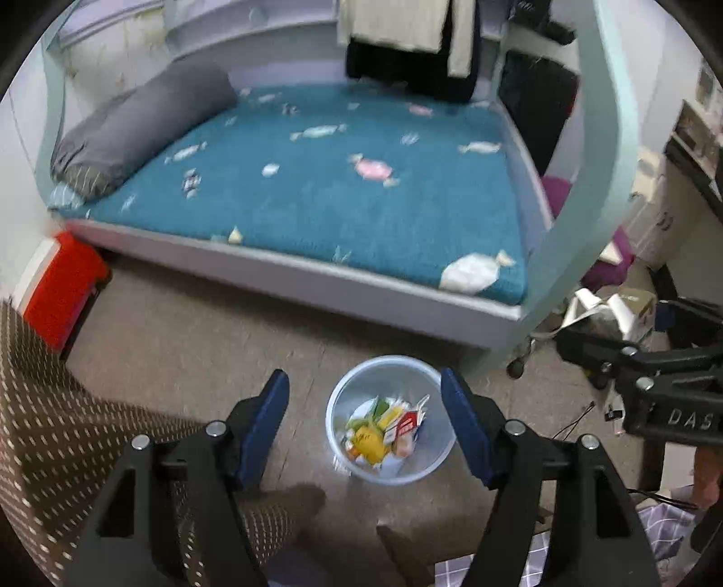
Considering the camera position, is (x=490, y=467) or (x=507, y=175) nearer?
(x=490, y=467)

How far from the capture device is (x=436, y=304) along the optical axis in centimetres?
46.2

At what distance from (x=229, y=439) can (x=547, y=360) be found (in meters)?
1.009

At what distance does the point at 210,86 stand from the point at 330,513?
166.2 centimetres

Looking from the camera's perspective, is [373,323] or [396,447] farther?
[373,323]

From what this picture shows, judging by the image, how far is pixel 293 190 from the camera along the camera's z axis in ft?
1.819

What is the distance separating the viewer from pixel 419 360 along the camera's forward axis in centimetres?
80.9

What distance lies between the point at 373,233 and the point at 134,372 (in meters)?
0.971

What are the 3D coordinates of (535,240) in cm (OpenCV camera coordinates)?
(31.3, -11.3, 43.4)

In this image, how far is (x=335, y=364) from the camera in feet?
2.611

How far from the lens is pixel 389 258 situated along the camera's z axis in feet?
1.468

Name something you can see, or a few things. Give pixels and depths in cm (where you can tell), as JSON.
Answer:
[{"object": "bed", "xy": [340, 189], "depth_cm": 54.9}, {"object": "red box", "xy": [59, 295]}, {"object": "grey bolster", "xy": [140, 123]}, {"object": "bin", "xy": [389, 421], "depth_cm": 67.7}]

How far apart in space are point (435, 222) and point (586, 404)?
2.820 feet

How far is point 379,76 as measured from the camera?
88.7cm

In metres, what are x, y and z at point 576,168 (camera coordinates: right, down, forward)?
(0.827, -0.521, 0.757)

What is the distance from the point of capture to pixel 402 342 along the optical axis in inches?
33.07

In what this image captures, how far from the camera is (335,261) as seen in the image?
18.30 inches

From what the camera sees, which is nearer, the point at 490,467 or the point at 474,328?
the point at 490,467
